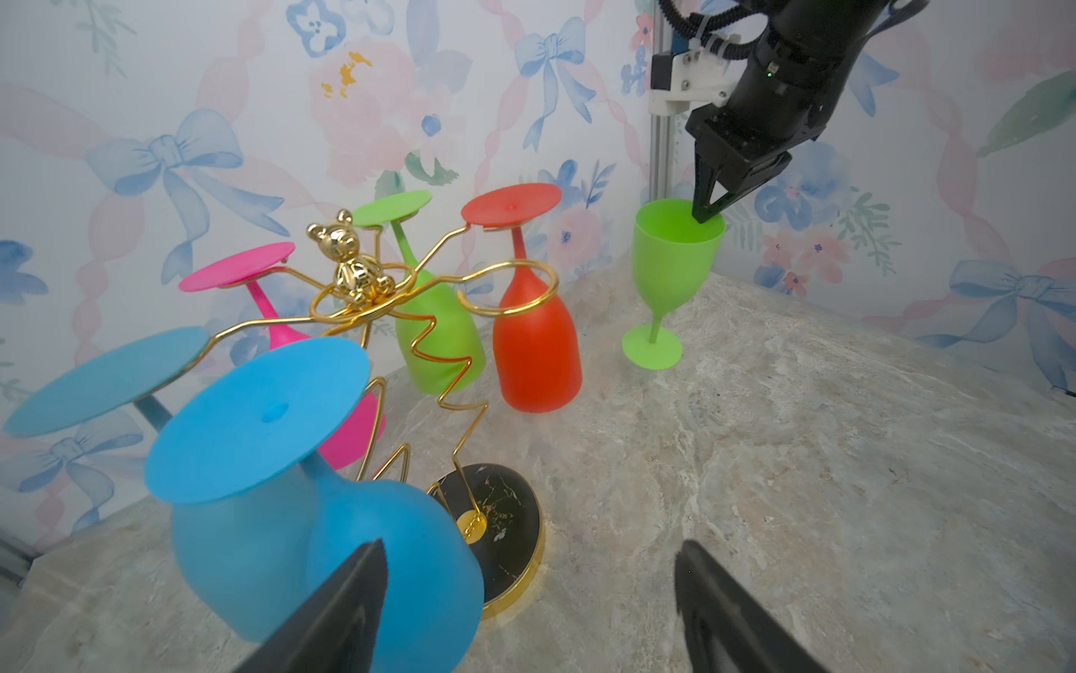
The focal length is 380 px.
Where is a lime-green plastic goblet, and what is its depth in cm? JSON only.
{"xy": [674, 246], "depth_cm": 35.9}
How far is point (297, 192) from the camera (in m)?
0.53
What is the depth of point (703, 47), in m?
0.33
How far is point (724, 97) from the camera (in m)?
0.31
